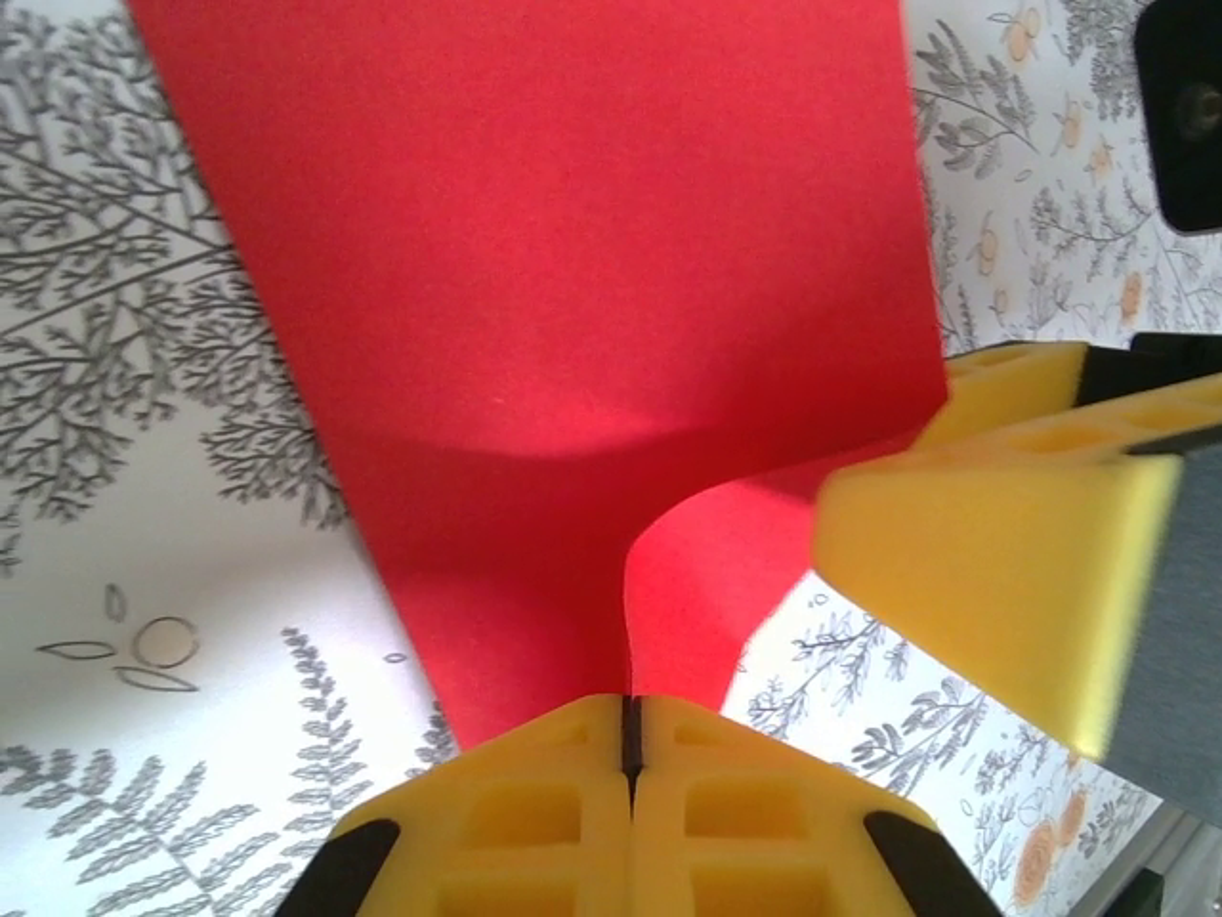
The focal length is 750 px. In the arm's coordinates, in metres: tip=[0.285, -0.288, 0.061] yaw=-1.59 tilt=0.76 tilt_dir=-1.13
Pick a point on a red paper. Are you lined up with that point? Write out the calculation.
Red paper: pixel (587, 262)
Going straight down, the gripper lands at: (495, 655)
Gap right in the image ≈ 0.010 m
Gap up in the image ≈ 0.060 m
Image right, in the arm's axes = (cos(yaw), sin(yaw)) = (cos(-1.59), sin(-1.59)) = (-0.019, -1.000)
Image up, in the arm's axes = (-sin(yaw), cos(yaw)) = (1.000, -0.019)
Move = gap right × image right + gap up × image up = 0.010 × (-0.019, -1.000) + 0.060 × (1.000, -0.019) = (0.060, -0.011) m
Target = tip + move = (0.285, -0.288) + (0.060, -0.011) = (0.345, -0.299) m
Distance to move = √(0.060² + (-0.011)²) = 0.061 m
Lined up (within 0.02 m)? 0.061 ≥ 0.02, so no
